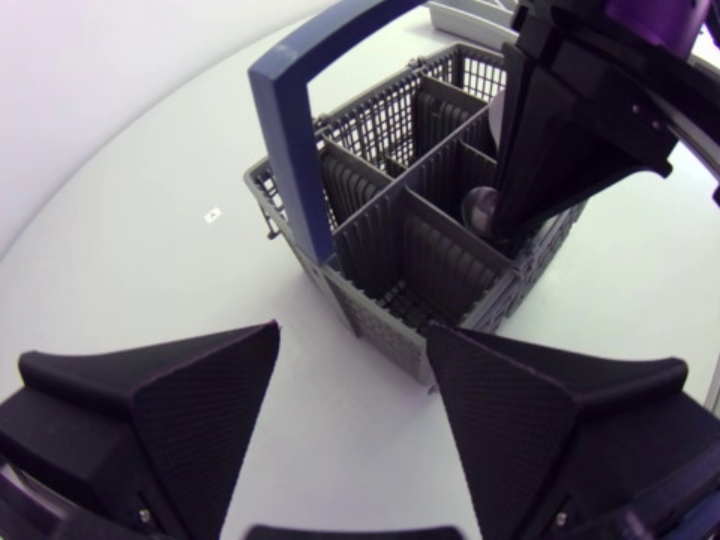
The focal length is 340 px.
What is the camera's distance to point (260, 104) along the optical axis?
0.091m

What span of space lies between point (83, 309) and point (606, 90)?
471 millimetres

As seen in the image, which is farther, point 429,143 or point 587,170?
point 429,143

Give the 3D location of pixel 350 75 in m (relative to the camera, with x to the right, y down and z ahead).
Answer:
(-0.013, -0.277, 0.429)

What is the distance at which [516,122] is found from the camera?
116 millimetres

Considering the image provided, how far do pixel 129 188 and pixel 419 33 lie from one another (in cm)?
53.0

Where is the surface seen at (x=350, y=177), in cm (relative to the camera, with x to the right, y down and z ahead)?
(-0.6, -5.8, 20.7)

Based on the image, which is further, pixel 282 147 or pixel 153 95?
pixel 153 95

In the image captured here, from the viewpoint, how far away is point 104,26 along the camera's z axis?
33.4 centimetres

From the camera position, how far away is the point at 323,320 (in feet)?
0.872

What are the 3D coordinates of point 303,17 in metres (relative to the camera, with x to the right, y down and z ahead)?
(-0.125, -0.563, 0.601)

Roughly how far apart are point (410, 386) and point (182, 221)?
0.291 metres

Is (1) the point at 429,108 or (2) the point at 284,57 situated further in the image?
(1) the point at 429,108

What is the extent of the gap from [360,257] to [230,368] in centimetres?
12.1

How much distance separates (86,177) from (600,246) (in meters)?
0.734

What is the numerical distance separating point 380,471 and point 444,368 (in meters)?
0.159

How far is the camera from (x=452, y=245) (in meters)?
0.174

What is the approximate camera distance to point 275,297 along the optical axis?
0.281 m

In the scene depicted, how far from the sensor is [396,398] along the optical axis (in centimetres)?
23.0

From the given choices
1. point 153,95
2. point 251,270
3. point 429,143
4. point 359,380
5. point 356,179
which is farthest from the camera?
point 153,95

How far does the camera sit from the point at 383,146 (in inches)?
10.14

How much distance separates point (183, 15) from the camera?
43.0 centimetres

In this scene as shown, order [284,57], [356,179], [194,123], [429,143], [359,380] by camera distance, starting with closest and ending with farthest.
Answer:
[284,57] → [356,179] → [359,380] → [429,143] → [194,123]
